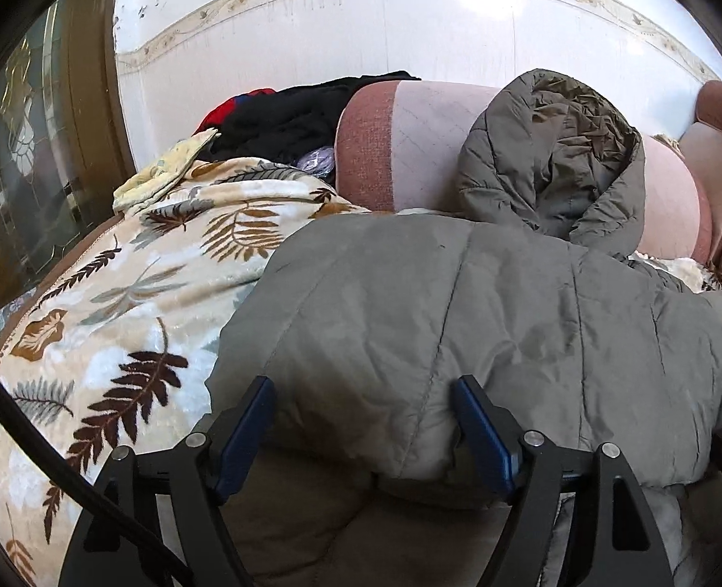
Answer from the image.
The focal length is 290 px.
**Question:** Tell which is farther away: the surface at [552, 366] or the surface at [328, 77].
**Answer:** surface at [328, 77]

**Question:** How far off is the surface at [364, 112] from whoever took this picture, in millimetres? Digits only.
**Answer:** 406

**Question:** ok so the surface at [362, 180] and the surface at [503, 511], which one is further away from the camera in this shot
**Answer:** surface at [362, 180]

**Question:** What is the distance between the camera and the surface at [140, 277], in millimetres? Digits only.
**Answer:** 298

